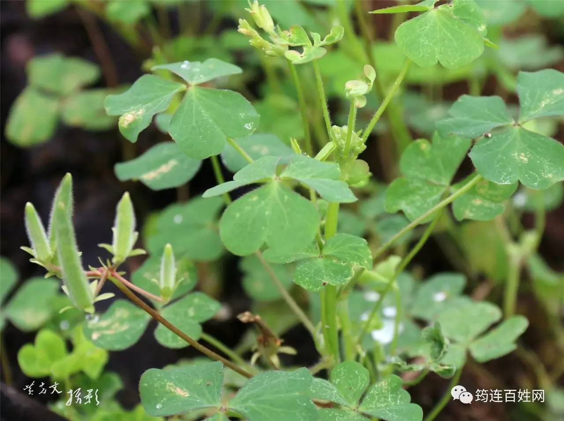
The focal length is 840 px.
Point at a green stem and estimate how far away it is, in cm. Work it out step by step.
Location: (428, 214)
Edge pixels: (374, 254), (481, 176)
Size in pixels = √((481 − 374)² + (254 − 176)²) = 132 px
Real size ≈ 1.9 cm
Distance from the camera = focal length × real size / size in pixels = 840 × 1.9 / 132 = 12.1 cm
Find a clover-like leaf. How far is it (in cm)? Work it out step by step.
Location: (326, 262)
Edge pixels: (268, 259), (370, 254)
Size in pixels = √((370 − 268)² + (259 − 254)²) = 102 px
Real size ≈ 1.3 cm
Distance from the camera = focal length × real size / size in pixels = 840 × 1.3 / 102 = 10.7 cm
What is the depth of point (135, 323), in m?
0.13
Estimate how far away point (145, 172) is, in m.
0.14
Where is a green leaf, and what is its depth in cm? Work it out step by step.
Location: (269, 220)
Edge pixels: (219, 228), (317, 213)
Size in pixels = √((317 − 219)² + (228 − 213)²) = 99 px
Real size ≈ 1.2 cm
Distance from the camera = focal length × real size / size in pixels = 840 × 1.2 / 99 = 10.2 cm
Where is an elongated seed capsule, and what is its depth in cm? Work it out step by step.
Location: (71, 260)
Edge pixels: (57, 203), (84, 311)
Size in pixels = √((84 − 57)² + (311 − 203)²) = 111 px
Real size ≈ 1.3 cm
Distance from the camera = focal length × real size / size in pixels = 840 × 1.3 / 111 = 9.8 cm
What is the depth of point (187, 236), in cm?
16.0
